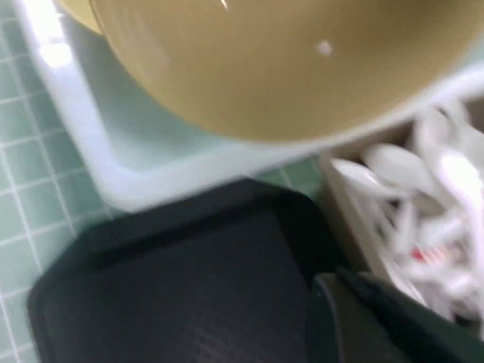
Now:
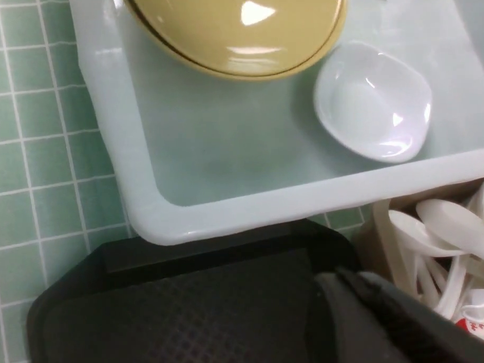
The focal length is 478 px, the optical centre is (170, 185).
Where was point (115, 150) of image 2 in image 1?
[79, 135]
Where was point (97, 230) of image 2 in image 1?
[80, 217]
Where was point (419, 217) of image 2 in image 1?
[365, 163]
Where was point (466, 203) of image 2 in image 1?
[407, 145]
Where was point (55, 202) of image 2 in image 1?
[38, 197]
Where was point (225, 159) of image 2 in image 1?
[188, 138]
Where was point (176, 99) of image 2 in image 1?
[136, 91]
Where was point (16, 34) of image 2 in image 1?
out of view
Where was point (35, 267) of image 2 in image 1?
[28, 257]
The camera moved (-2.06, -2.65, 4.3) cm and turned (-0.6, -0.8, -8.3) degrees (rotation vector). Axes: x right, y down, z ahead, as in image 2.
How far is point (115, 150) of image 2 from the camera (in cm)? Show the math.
Same point in image 1: (79, 135)
Lens distortion: small
Corrected for the turn = (79, 135) rotated by (0.6, 0.8, 8.3) degrees = (94, 118)
Shift in y = 118 - 150 = -32 px
Pixels from centre = 118 - 185 = -67 px
Depth = (focal length * move down - pixels from centre * move ahead) / shift = (478 * (-2.65) - (-67) * 4.3) / (-32) = (-1266.7 - (-288.1)) / (-32) = -978.6 / (-32) = 30.6 cm
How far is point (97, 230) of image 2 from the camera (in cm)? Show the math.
Same point in image 1: (80, 217)
Lens distortion: small
Corrected for the turn = (80, 217) rotated by (0.6, 0.8, 8.3) degrees = (84, 199)
Shift in y = 199 - 230 = -31 px
Pixels from centre = 199 - 185 = 14 px
Depth = (focal length * move down - pixels from centre * move ahead) / shift = (478 * (-2.65) - 14 * 4.3) / (-31) = (-1266.7 - 60.2) / (-31) = -1326.9 / (-31) = 42.8 cm
